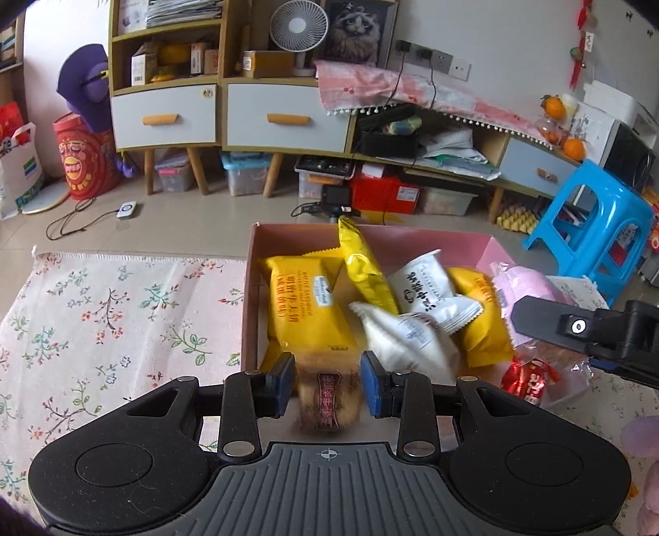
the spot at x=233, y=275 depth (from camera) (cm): 27.2
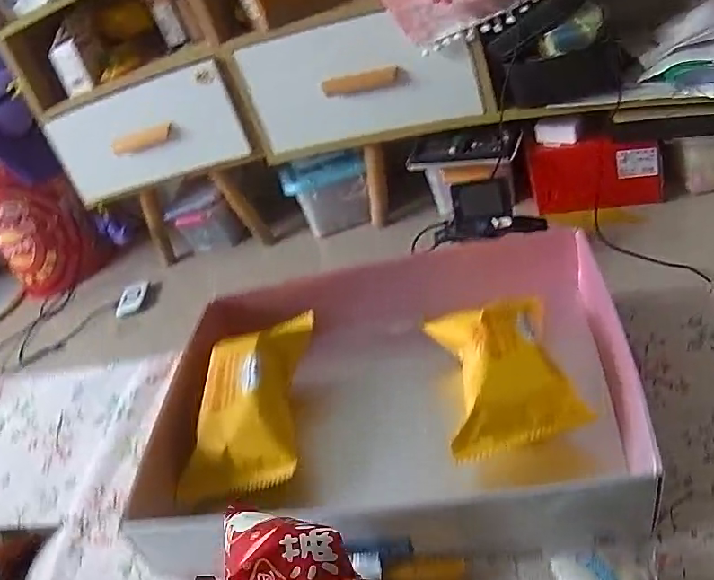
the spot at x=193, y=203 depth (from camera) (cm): 125.1
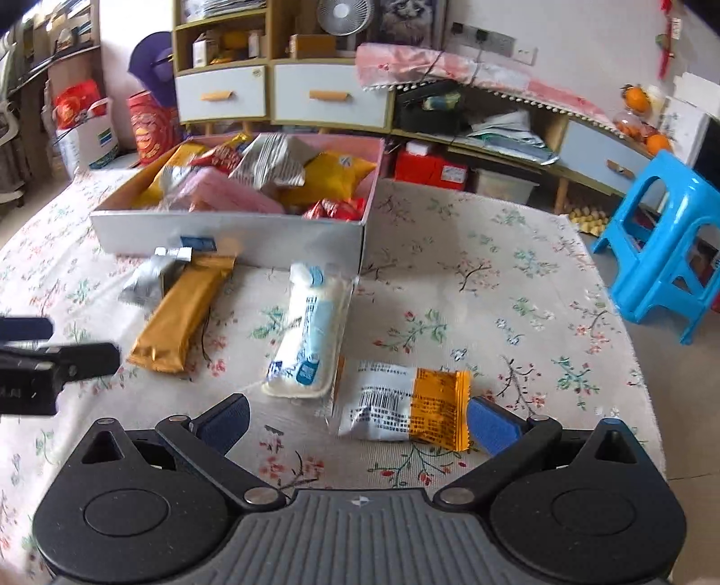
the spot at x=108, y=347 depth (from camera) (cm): 13.7
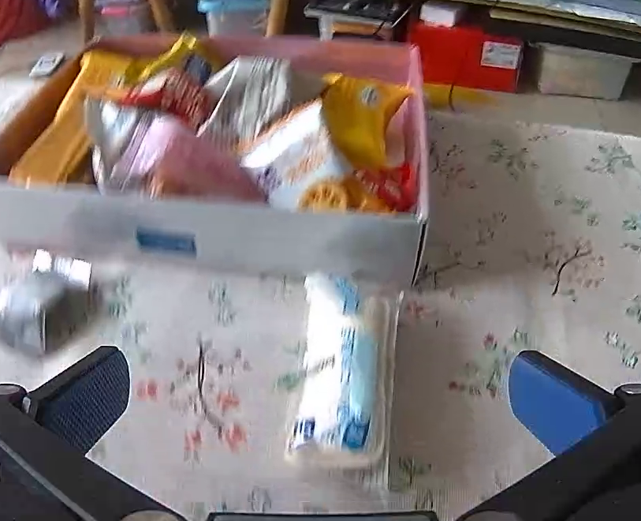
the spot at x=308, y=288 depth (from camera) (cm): 26.8
